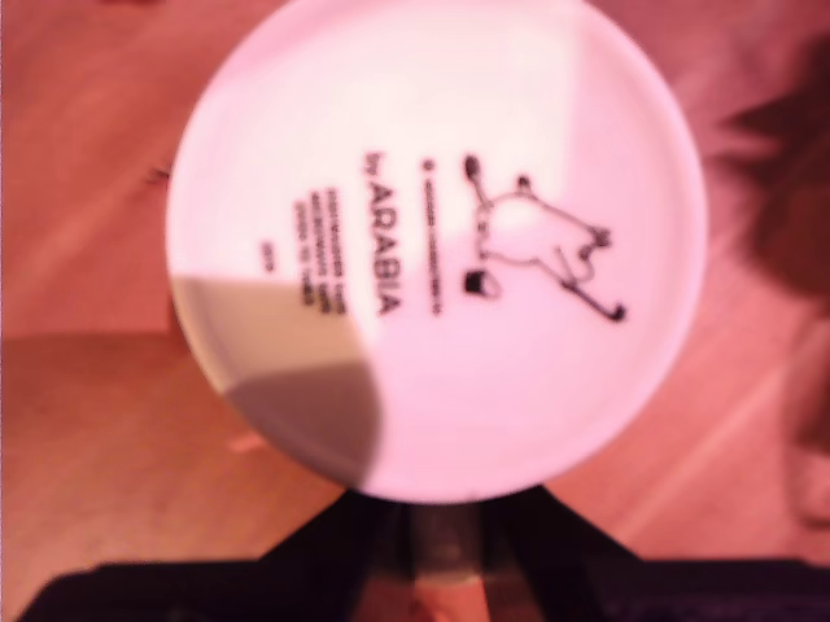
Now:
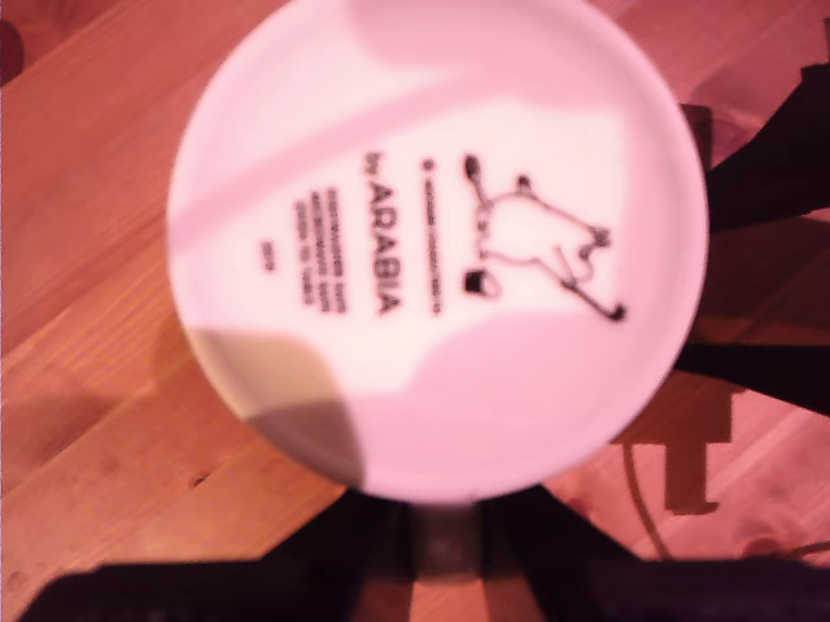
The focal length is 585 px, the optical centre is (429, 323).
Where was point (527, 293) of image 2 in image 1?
moved
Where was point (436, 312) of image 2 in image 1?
moved
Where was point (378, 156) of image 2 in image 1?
moved
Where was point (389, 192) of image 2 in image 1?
moved
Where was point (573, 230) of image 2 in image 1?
moved
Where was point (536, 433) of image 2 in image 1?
moved
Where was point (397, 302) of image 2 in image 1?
moved
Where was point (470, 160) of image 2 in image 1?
moved
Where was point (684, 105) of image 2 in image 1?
hidden
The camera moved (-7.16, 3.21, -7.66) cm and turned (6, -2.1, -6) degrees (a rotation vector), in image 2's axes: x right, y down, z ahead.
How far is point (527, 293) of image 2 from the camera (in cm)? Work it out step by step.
Match in image 1: it moved, so can't triangulate
Depth ≈ 8.1 cm
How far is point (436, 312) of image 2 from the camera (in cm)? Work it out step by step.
Match in image 1: it moved, so can't triangulate
Depth ≈ 8.1 cm
